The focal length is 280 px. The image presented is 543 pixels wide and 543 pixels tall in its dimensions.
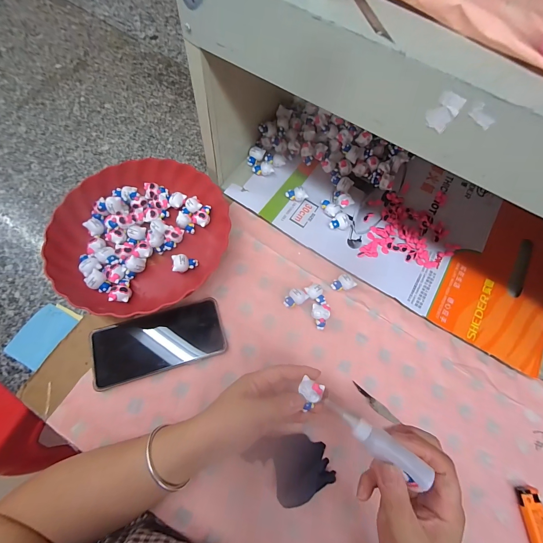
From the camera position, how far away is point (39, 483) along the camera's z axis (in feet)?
0.884

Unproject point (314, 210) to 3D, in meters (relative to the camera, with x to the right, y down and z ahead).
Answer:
(0.070, -0.100, 0.452)

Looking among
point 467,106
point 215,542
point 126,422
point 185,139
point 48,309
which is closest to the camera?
point 467,106

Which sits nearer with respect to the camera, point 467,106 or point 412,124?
point 467,106

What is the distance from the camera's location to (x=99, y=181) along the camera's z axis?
0.420m

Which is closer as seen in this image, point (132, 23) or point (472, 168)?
point (472, 168)

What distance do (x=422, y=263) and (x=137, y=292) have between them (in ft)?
1.394

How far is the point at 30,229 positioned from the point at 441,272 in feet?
2.073

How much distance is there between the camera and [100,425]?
1.070 ft

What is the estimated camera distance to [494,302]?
41.2 centimetres

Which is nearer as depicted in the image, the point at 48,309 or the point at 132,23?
the point at 48,309

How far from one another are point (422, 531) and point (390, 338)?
0.720 feet

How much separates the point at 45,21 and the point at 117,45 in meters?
0.160

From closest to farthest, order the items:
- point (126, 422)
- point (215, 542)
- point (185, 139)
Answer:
point (215, 542)
point (126, 422)
point (185, 139)

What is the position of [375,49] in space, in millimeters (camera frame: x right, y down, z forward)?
(71, -151, 188)

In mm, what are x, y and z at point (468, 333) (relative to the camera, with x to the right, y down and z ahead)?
(280, 88, 394)

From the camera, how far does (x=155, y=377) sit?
35.8 cm

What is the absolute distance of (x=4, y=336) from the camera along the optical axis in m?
0.364

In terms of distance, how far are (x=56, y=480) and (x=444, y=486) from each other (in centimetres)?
35.5

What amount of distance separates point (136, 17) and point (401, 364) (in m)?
0.858

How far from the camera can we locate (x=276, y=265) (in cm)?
42.7

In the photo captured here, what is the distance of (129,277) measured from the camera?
0.391 metres

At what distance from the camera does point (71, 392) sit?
1.113 feet
